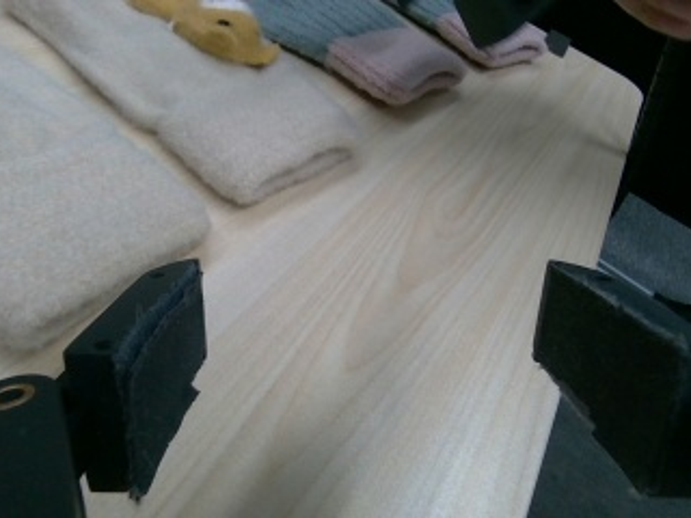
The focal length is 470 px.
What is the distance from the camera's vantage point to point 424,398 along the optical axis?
6.05 inches

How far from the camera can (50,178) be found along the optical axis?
13.9 centimetres

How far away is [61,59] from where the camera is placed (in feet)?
0.66

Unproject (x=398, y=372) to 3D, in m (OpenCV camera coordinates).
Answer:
(0.017, 0.038, 0.157)

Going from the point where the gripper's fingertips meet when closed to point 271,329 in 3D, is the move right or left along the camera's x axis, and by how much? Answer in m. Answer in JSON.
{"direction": "left", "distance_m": 0.030}

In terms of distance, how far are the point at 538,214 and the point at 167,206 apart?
6.99 inches

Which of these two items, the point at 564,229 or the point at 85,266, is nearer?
the point at 85,266

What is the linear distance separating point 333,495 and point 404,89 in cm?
19.1

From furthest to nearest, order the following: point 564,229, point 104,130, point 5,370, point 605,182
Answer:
point 605,182
point 564,229
point 104,130
point 5,370

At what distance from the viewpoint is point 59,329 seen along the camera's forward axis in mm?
120

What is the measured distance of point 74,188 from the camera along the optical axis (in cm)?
14.0

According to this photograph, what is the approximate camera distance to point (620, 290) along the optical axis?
8.4 centimetres

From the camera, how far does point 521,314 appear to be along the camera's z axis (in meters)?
0.19

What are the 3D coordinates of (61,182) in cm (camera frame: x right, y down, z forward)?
(-8.7, -2.3, 13.9)

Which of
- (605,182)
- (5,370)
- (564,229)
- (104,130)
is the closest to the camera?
(5,370)

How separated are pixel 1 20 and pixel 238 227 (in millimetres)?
153

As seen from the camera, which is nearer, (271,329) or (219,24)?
(271,329)

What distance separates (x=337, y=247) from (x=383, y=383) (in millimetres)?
56

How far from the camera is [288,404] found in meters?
0.14

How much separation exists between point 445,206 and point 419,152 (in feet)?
0.12

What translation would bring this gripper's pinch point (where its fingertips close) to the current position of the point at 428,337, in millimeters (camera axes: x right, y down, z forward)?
(24, 21, 56)

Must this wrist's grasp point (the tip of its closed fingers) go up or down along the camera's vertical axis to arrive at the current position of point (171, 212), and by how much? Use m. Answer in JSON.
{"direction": "up", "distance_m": 0.022}

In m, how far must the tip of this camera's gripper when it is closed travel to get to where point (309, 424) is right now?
0.05

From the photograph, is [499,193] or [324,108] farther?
[499,193]

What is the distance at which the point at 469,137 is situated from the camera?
0.865 feet

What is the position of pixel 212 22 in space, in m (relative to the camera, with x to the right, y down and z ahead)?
(-0.058, -0.104, 0.203)
